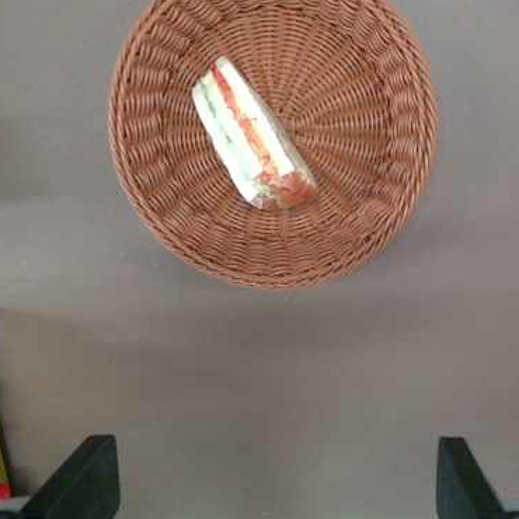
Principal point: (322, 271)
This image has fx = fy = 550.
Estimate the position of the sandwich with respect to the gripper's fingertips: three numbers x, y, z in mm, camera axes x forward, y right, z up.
(278, -45, 160)
